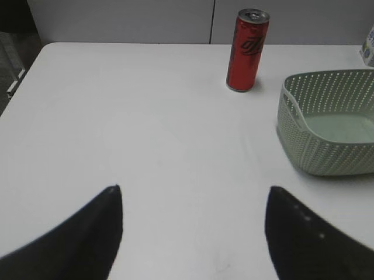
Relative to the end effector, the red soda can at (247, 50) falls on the right.
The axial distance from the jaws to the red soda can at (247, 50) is 42 centimeters.
